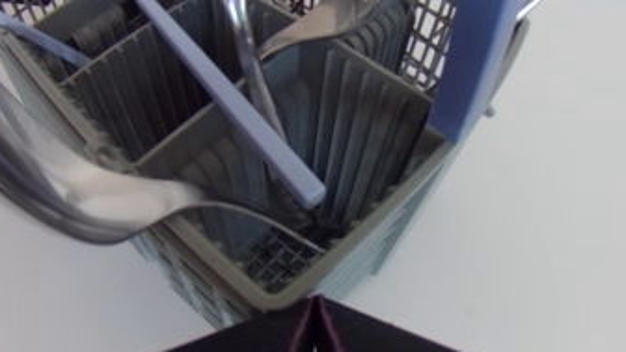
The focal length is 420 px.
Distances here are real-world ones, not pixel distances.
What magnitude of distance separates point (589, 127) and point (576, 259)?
0.122 metres

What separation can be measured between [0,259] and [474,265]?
27.8 cm

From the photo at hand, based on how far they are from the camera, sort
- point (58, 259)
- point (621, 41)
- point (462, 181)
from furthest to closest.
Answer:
point (621, 41) > point (462, 181) > point (58, 259)

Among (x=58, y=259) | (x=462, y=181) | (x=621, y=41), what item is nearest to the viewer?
(x=58, y=259)

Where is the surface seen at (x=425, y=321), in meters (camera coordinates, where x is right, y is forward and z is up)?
(0.057, 0.201, -0.074)

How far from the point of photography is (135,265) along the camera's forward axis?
8.16 inches

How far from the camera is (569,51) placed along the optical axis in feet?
1.088

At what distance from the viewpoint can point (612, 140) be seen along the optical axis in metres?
0.277

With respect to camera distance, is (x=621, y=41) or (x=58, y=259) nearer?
(x=58, y=259)

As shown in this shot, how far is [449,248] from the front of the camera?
223 mm

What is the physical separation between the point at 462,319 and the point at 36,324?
230 millimetres

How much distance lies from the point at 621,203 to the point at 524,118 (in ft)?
0.319

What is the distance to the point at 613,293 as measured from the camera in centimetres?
21.0

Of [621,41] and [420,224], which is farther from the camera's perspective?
[621,41]

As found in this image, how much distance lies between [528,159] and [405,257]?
11.8cm

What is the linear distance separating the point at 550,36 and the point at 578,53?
3.2 cm

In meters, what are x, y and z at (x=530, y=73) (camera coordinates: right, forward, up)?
(0.176, 0.307, 0.085)

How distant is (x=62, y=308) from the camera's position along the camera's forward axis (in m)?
0.191

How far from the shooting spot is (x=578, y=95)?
29.9cm

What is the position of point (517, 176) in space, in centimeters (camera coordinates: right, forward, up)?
(13.2, 25.2, 0.1)

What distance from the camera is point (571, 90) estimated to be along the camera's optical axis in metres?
0.302

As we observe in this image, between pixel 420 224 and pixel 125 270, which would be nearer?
pixel 125 270

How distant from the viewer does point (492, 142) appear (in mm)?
265
